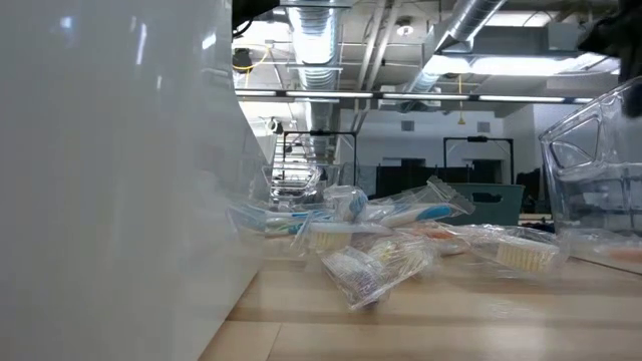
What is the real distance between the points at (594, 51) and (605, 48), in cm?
0.8
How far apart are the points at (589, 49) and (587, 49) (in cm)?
0.2
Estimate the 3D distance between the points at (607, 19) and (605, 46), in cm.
3.7
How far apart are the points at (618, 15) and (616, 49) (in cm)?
3.9
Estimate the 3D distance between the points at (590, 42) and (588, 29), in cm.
1.4
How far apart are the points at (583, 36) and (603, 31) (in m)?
0.02
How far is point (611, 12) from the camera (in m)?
0.29
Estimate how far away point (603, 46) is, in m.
0.32
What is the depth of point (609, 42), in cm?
31.9
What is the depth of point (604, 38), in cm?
32.1
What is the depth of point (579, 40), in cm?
32.4
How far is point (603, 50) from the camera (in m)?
0.32
